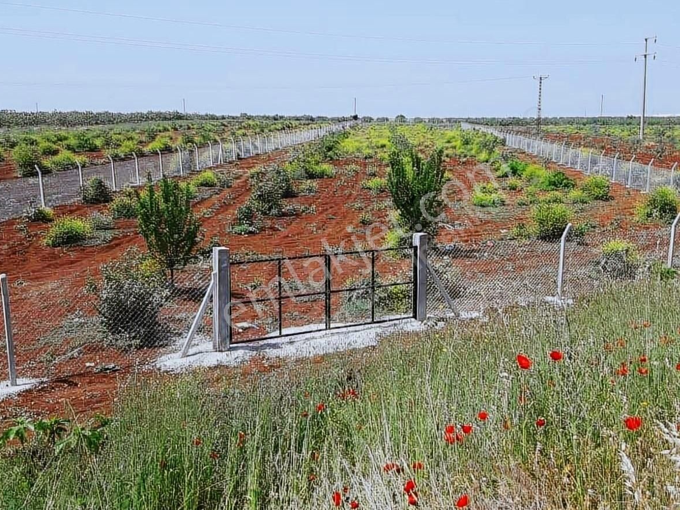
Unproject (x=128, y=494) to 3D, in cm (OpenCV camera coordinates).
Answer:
(-109, 123, 351)

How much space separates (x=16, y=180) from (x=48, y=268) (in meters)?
15.0

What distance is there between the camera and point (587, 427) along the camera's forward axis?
3154 mm

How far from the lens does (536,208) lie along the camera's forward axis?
1761 centimetres

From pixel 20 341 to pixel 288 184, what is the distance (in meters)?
15.6

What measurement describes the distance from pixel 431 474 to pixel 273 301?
761 centimetres

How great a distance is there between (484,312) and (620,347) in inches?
179

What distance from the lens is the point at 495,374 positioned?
12.8 ft

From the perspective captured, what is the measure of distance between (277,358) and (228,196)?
15.6m

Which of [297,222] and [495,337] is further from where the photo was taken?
[297,222]

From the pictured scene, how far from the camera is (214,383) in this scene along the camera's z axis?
6.22m

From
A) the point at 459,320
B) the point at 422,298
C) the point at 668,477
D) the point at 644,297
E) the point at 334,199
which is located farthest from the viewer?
the point at 334,199

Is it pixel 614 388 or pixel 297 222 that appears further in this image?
pixel 297 222

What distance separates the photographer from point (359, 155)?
39588mm

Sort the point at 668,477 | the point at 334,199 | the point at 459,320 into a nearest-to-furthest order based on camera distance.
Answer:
1. the point at 668,477
2. the point at 459,320
3. the point at 334,199

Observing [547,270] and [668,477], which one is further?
[547,270]

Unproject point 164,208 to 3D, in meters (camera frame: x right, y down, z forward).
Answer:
(-2.91, -0.76, 11.27)

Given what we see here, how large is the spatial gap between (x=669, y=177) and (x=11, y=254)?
71.1ft

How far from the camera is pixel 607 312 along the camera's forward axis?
5.88 metres

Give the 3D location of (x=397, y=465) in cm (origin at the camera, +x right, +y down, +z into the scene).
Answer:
(27, 96, 305)

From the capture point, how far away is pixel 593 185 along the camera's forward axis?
22.3 meters

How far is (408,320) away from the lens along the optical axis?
938 centimetres

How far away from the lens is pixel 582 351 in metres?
3.86
